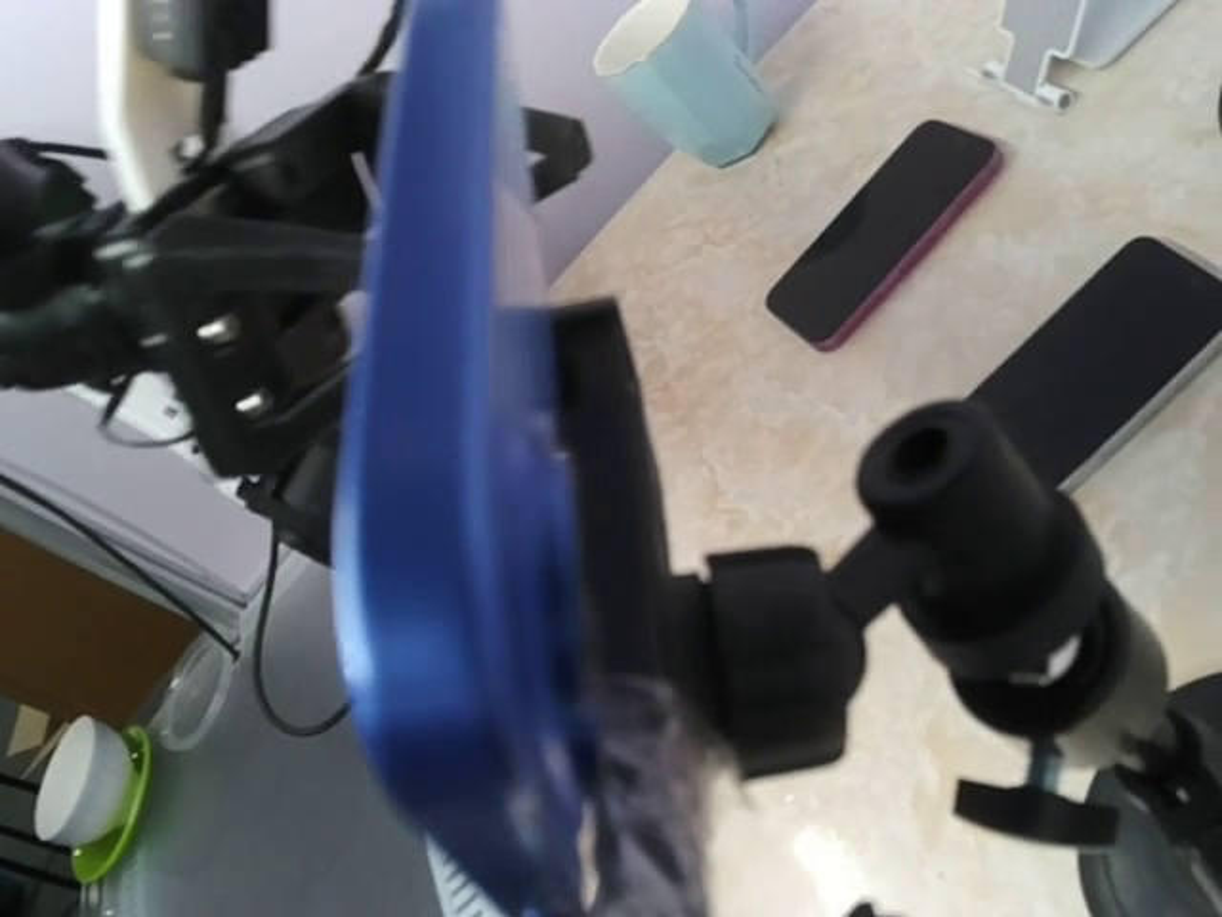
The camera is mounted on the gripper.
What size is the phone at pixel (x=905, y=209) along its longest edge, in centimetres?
close to 14.6 centimetres

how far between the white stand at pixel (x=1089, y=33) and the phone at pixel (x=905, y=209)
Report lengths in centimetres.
About 14.3 centimetres, straight-line.

